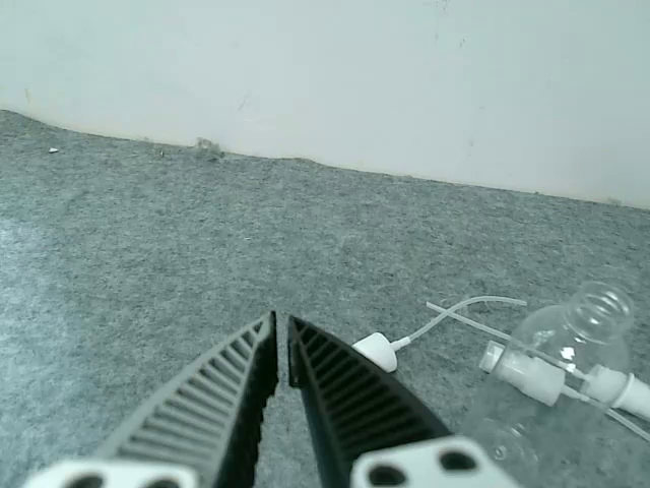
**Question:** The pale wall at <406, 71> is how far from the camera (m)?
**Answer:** 0.47 metres

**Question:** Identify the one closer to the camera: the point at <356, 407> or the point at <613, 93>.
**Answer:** the point at <356, 407>

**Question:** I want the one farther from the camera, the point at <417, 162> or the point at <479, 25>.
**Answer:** the point at <417, 162>

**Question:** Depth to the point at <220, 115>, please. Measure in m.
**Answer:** 0.55 metres

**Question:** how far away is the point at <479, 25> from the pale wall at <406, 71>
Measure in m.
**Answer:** 0.08 metres

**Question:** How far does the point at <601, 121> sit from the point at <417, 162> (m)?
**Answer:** 0.19 metres

